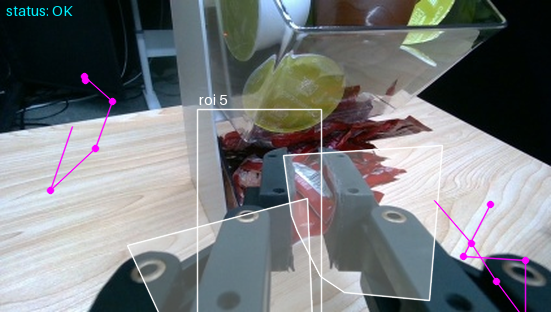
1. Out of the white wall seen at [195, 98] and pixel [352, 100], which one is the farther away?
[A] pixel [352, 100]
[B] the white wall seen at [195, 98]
B
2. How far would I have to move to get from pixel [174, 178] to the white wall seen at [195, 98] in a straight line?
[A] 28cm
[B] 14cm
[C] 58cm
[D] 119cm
B
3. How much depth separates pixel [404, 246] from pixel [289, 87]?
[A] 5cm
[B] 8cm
B
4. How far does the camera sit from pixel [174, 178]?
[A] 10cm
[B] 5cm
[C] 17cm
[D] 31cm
D
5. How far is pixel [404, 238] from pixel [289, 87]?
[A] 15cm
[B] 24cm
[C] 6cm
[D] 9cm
D
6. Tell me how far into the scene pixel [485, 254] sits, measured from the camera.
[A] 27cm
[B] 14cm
A
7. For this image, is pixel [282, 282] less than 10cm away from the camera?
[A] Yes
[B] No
B
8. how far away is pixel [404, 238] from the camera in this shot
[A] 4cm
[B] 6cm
B
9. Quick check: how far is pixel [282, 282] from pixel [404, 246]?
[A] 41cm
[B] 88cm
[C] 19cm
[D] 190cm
C
